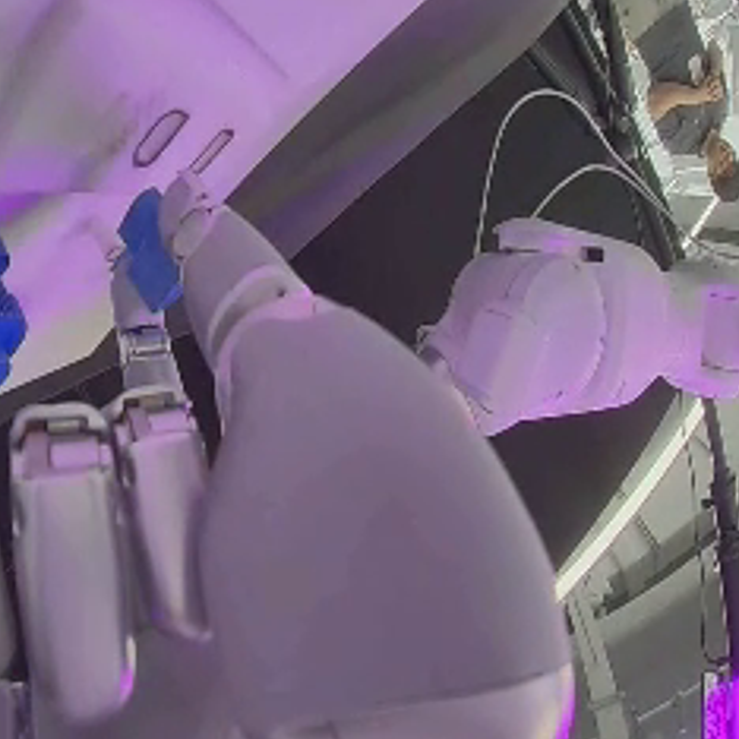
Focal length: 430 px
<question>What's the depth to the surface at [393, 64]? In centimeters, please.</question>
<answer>Approximately 25.3 centimeters.</answer>
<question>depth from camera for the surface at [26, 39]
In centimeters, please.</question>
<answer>Approximately 6.1 centimeters.</answer>
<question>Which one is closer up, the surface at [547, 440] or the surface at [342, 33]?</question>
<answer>The surface at [342, 33].</answer>
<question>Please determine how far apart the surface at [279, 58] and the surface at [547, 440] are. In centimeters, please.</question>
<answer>Approximately 115.0 centimeters.</answer>
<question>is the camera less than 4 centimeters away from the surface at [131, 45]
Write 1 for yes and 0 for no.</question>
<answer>0</answer>
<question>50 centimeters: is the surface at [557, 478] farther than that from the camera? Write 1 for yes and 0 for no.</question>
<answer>1</answer>
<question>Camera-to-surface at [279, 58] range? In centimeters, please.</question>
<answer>Approximately 14.4 centimeters.</answer>
